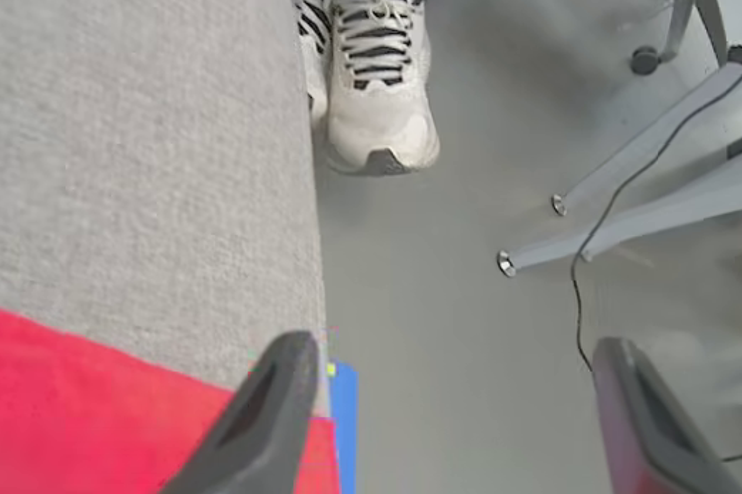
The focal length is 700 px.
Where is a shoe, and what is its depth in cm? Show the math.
Location: (382, 133)
Edges: (329, 71), (427, 71)
Apparent size = 427 - 329 = 98 px
Physical size ≈ 10.0 cm
Depth = focal length × physical size / apparent size = 700 × 10.0 / 98 = 71.4 cm
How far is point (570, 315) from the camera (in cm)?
118.3
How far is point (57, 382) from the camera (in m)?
0.17
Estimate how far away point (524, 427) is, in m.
1.02
